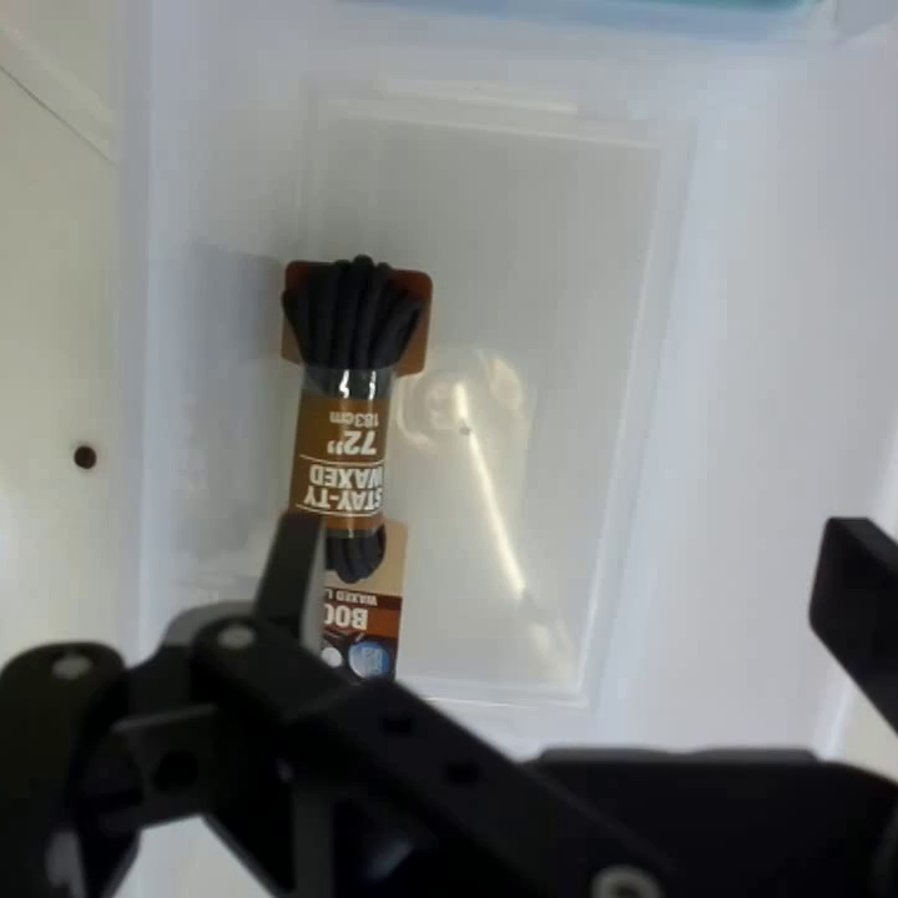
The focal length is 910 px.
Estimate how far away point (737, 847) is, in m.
0.083
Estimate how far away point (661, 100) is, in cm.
29.2
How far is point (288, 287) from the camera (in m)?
0.292
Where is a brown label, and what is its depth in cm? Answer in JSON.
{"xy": [334, 488], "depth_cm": 28.9}
